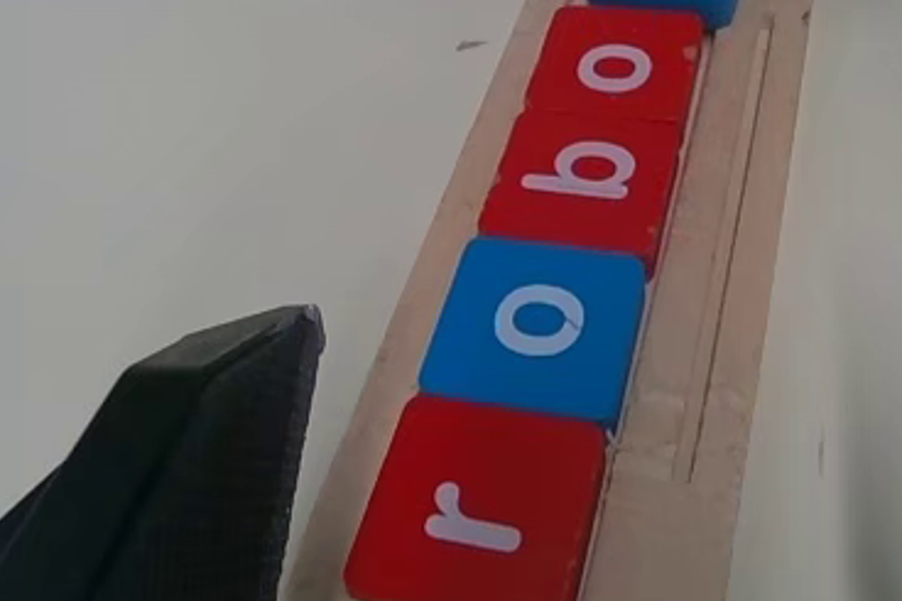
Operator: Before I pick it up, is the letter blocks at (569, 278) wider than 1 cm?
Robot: yes
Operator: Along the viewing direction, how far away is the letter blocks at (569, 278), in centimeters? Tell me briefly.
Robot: The range from the camera to the letter blocks at (569, 278) is 13.9 cm.
